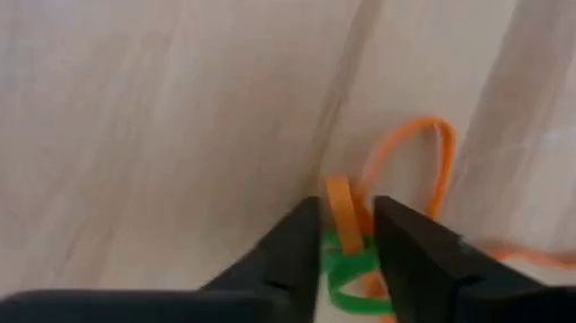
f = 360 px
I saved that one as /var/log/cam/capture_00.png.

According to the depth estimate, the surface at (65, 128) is 10.0 centimetres from the camera.
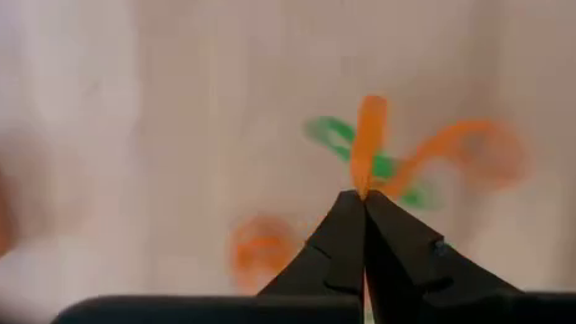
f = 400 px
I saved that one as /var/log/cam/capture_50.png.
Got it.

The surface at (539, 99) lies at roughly 15.8 centimetres from the camera.
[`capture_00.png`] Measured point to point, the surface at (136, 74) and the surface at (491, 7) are 10.5 centimetres apart.
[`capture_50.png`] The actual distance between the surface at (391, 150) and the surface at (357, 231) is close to 11.9 centimetres.
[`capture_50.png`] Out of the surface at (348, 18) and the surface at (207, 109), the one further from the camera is the surface at (207, 109).
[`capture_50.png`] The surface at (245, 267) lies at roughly 24.7 centimetres from the camera.
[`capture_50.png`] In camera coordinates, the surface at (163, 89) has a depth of 24.0 centimetres.
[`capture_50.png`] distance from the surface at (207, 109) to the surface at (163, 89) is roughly 3.1 centimetres
